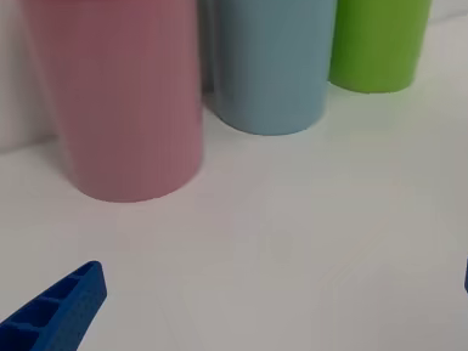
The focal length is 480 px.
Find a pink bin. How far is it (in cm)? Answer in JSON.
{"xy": [114, 68], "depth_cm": 40.6}
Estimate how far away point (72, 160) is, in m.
0.484
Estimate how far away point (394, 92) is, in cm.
71.0
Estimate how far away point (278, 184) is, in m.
0.525
